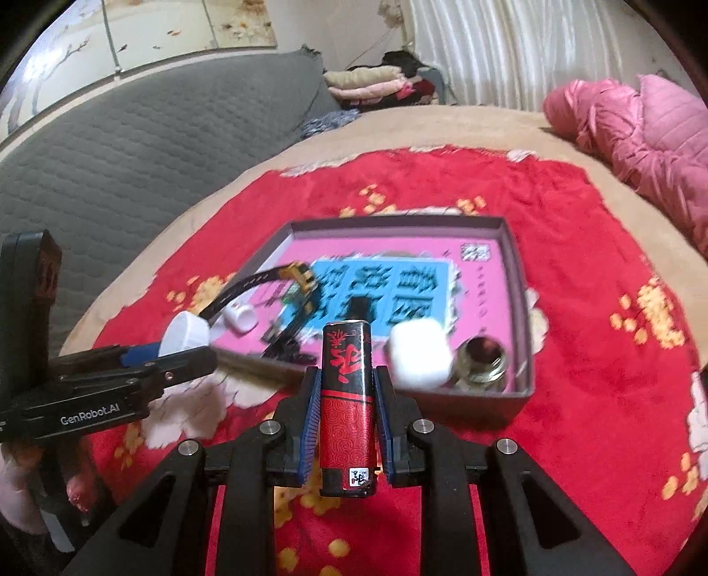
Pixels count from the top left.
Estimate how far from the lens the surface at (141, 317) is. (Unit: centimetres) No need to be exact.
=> About 34 centimetres
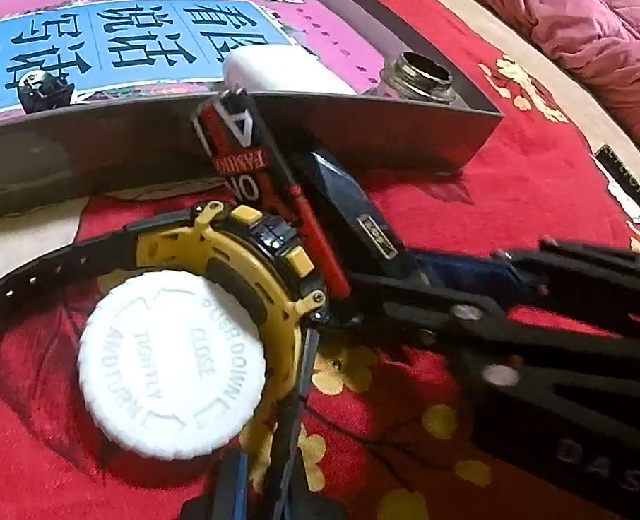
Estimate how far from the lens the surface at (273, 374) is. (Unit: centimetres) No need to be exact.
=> About 11 centimetres
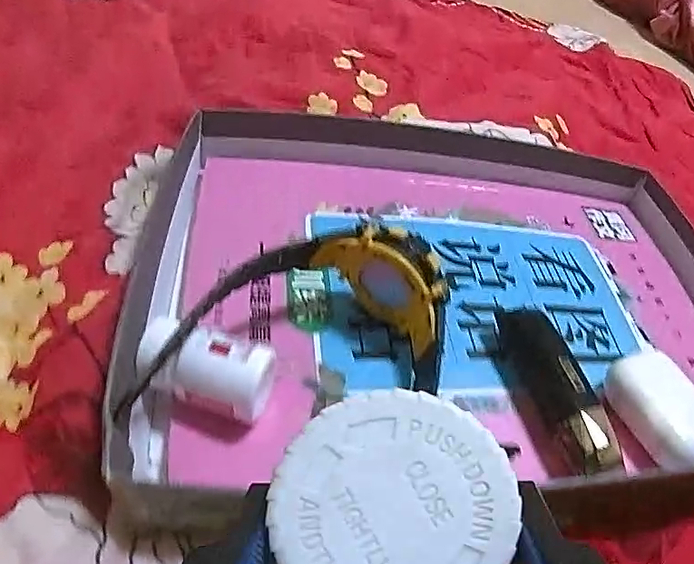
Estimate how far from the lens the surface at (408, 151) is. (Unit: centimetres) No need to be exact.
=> About 33 centimetres
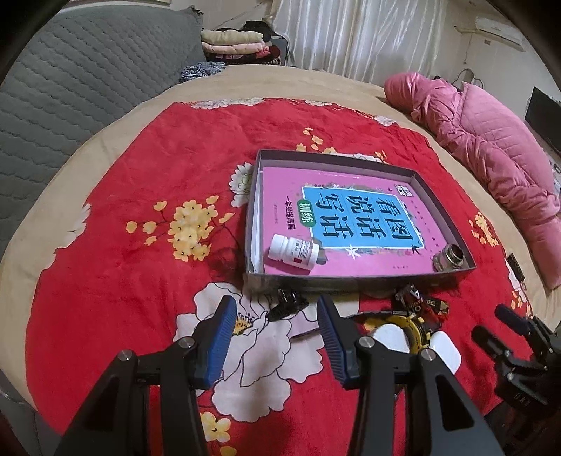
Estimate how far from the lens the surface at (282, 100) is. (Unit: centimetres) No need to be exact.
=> About 54 centimetres
